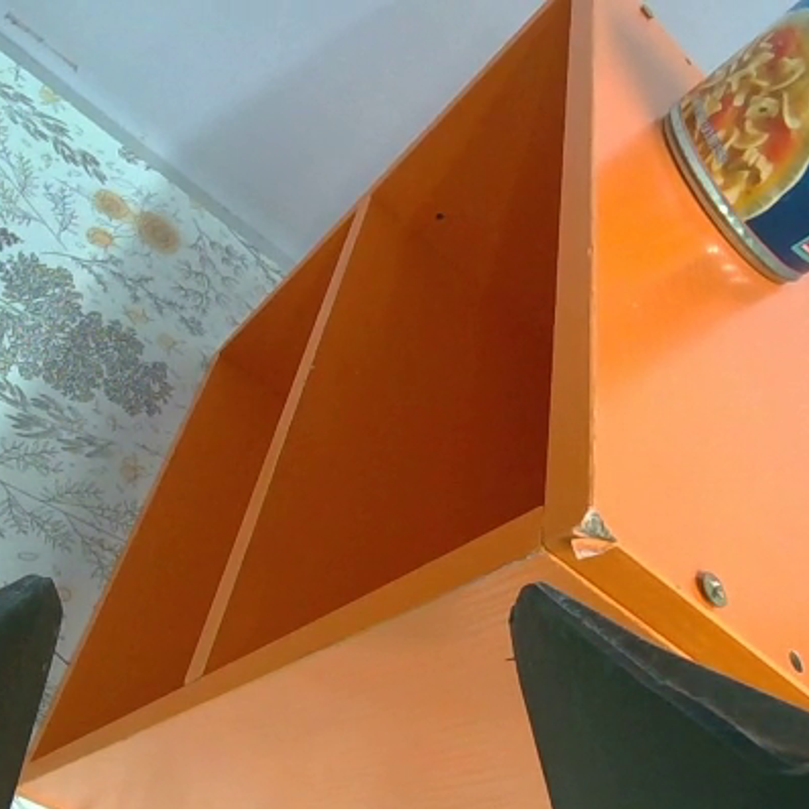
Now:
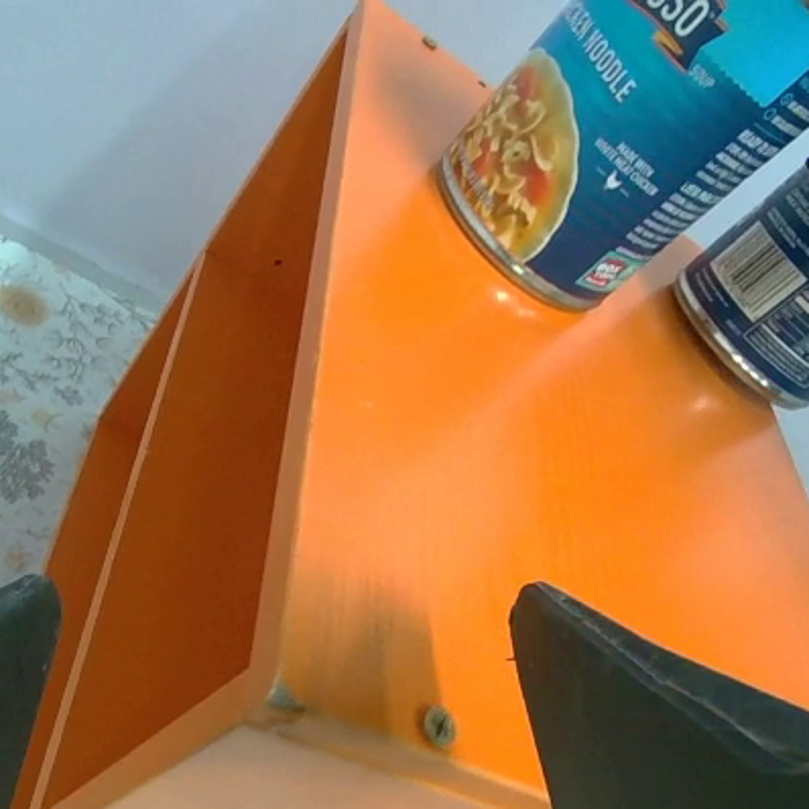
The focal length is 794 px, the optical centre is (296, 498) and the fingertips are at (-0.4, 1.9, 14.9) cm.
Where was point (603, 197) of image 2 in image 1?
out of view
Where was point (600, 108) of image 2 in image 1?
out of view
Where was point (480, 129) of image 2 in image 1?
[722, 85]
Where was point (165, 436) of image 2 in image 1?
[326, 357]
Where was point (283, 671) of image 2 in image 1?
[596, 504]
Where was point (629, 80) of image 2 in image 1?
out of view
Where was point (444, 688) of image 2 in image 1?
[712, 562]
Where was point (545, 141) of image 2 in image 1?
[798, 99]
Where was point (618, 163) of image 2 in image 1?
out of view
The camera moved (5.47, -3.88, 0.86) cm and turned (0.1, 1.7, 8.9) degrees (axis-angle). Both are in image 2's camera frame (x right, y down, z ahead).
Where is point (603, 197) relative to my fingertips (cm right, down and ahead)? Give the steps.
Match in image 1: out of view, so can't triangulate
Depth by eye ≈ 25.0 cm
Right of the camera ≈ 9.8 cm
Down from the camera ≈ -9.6 cm
Offset = (right, down, depth) - fingertips = (9.8, -9.6, 25.0) - (-0.4, 1.9, 14.9) = (10.2, -11.5, 10.1) cm
Would the fingertips close on that exact spot? no
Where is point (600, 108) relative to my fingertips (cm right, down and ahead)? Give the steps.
Match in image 1: out of view, so can't triangulate
Depth by eye ≈ 23.8 cm
Right of the camera ≈ 9.2 cm
Down from the camera ≈ -11.9 cm
Offset = (right, down, depth) - fingertips = (9.2, -11.9, 23.8) - (-0.4, 1.9, 14.9) = (9.6, -13.8, 8.9) cm
Would the fingertips close on that exact spot? no
